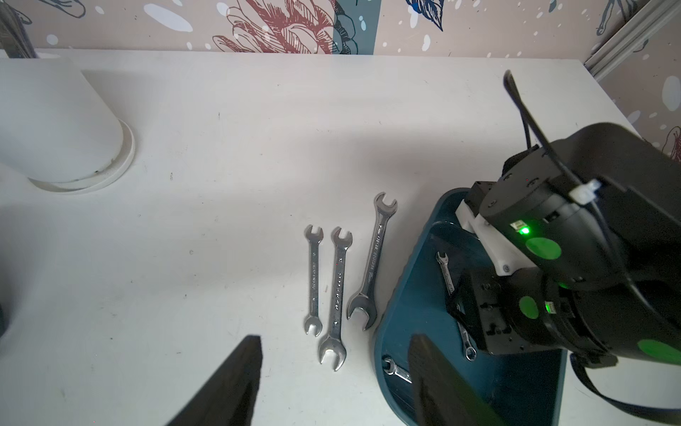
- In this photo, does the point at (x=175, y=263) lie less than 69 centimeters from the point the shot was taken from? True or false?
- True
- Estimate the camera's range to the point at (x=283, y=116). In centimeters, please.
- 39.5 centimeters
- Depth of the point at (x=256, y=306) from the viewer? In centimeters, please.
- 27.4 centimeters
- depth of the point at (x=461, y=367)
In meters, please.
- 0.270 meters
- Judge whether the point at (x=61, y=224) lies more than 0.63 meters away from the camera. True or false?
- False
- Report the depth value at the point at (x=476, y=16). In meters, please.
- 0.472 meters
